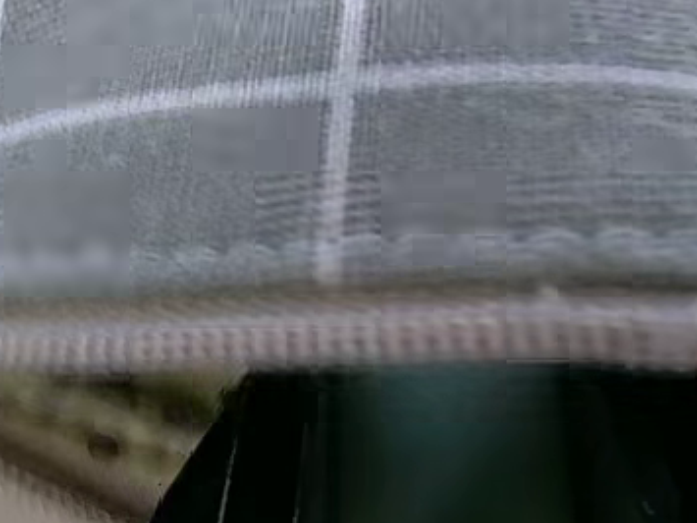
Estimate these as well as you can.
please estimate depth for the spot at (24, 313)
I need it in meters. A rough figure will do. Depth: 0.06 meters.
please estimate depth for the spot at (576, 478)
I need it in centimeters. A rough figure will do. 8 centimeters, roughly.
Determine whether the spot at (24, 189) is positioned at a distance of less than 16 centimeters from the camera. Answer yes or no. yes
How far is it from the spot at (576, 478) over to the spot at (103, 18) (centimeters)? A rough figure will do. ~6 centimeters
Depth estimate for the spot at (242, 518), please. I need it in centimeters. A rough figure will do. The camera is 6 centimeters from the spot at (242, 518).
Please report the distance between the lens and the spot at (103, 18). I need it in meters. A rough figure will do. It's 0.07 meters away.
